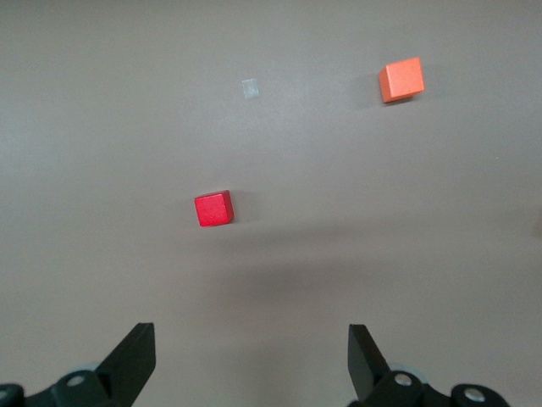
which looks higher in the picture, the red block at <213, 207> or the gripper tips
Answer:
The red block at <213, 207> is higher in the picture.
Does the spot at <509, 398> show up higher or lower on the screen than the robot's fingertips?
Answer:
In the 2D image, the spot at <509, 398> appears lower than the robot's fingertips.
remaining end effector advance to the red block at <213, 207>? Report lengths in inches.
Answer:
About 14.7 in.
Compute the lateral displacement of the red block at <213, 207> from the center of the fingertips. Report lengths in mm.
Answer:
Should be 88 mm left.
